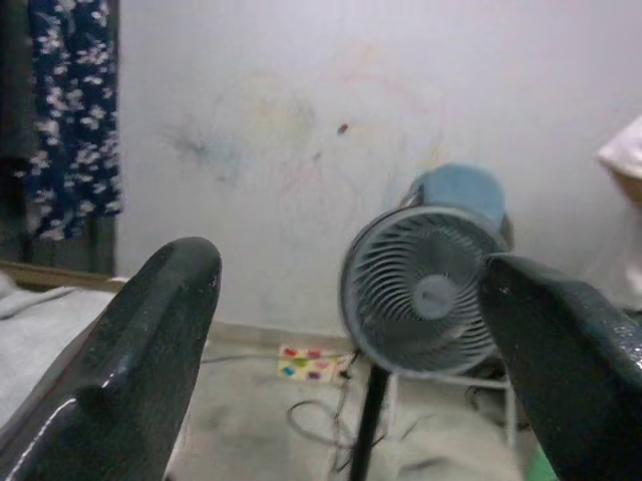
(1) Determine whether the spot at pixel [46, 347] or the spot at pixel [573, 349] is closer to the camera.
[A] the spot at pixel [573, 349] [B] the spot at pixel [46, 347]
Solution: [A]
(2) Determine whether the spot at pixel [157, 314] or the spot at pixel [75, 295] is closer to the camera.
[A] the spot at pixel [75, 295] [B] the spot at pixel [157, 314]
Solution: [B]
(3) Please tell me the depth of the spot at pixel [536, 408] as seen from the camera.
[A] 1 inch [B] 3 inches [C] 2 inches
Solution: [B]
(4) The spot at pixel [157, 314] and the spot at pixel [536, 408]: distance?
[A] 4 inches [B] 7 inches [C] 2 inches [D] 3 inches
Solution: [D]
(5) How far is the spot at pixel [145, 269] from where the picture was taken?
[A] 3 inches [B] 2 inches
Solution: [A]
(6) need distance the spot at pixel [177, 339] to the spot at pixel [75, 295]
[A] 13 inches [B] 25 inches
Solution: [A]
